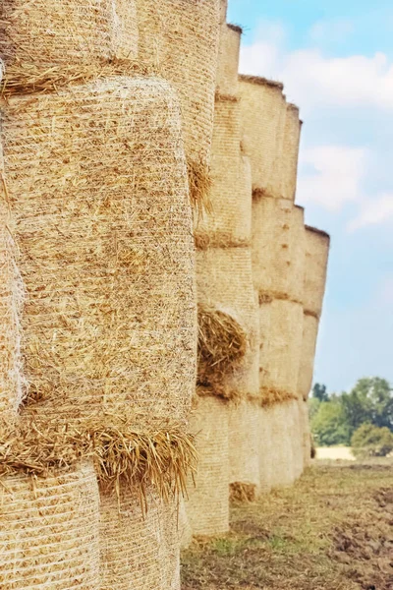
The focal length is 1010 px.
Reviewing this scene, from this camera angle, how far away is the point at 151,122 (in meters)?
5.16

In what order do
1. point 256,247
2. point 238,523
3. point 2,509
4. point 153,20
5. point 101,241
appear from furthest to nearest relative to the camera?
point 256,247 > point 238,523 > point 153,20 > point 101,241 > point 2,509

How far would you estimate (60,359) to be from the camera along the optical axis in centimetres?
485

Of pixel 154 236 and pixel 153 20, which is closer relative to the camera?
pixel 154 236

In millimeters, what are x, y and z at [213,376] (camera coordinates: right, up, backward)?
(181, -853, -10633)

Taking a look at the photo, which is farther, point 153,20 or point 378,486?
point 378,486

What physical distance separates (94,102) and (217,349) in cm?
552

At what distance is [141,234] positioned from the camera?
5113 millimetres

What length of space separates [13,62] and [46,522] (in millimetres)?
2269

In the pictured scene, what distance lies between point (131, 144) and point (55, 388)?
4.18 ft

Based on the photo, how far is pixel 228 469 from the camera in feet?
36.8

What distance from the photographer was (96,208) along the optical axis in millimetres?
4973

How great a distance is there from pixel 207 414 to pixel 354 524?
257 centimetres

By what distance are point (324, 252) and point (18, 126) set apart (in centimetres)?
1565

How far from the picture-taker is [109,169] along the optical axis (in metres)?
4.98

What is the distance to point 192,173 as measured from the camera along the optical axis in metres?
6.83

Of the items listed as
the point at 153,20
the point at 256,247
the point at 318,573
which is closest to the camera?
the point at 153,20

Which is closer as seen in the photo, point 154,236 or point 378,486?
point 154,236

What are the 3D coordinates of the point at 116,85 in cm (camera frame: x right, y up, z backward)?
(-40, 105, -507)

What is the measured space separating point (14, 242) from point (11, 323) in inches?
21.5

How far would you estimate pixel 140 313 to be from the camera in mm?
5113

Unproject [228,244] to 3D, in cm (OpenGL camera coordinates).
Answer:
(35, 56, -1120)

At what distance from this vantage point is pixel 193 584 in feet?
26.1
